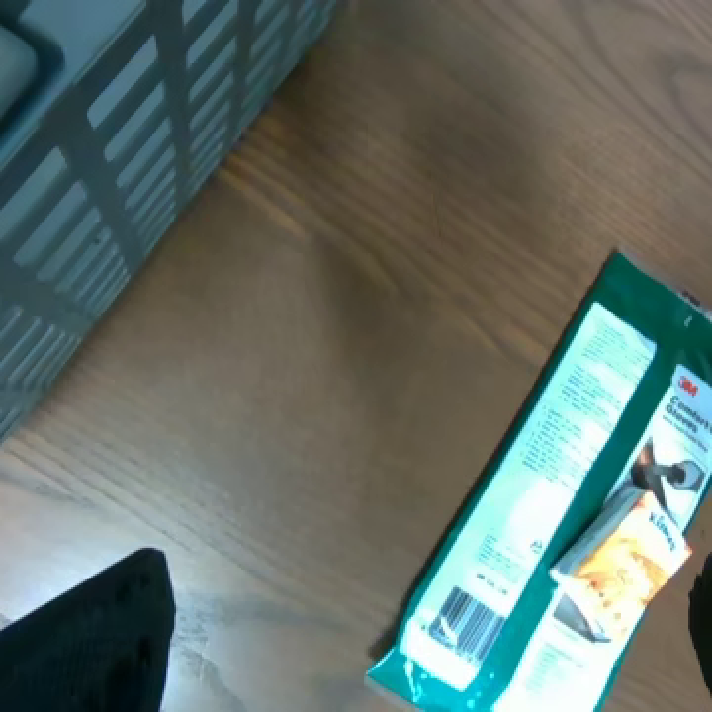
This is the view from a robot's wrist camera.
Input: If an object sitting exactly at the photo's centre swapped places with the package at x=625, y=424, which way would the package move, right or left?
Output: left
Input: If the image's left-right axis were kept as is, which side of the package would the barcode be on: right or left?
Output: left
